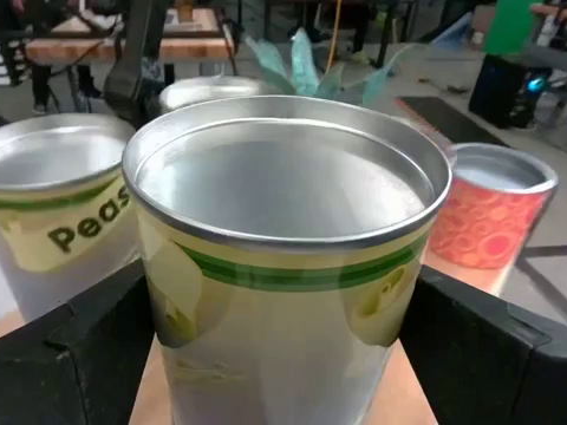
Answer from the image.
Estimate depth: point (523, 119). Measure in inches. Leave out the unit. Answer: 115.9
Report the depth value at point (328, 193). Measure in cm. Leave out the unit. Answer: 8.4
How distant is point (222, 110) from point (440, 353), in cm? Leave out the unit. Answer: 7.9
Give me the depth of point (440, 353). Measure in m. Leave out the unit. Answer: 0.085
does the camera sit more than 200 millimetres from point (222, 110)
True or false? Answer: false
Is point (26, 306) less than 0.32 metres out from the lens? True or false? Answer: true
